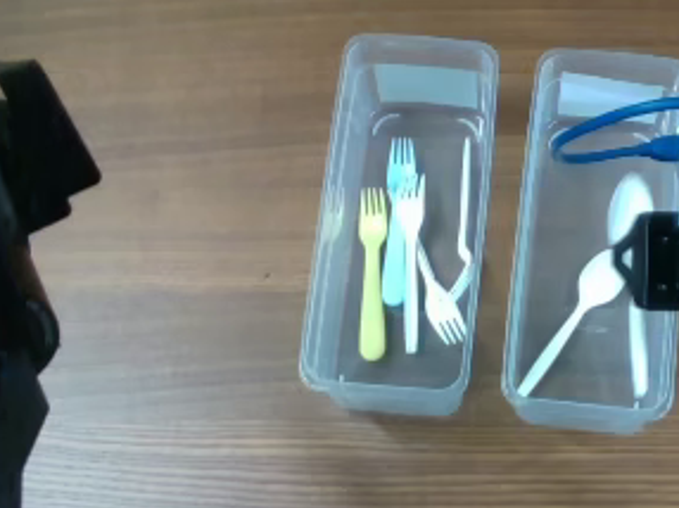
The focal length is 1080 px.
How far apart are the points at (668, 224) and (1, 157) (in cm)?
40.8
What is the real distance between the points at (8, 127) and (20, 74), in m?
0.03
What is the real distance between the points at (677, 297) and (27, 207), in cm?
40.7
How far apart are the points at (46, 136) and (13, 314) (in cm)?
13.4
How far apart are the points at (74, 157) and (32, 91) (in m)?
0.04
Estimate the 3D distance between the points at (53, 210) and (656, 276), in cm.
37.6
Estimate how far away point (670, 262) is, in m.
0.73
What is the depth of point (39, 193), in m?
0.52
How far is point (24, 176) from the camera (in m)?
0.51
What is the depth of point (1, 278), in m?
0.42
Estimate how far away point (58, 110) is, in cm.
52.2
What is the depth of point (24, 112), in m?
0.52
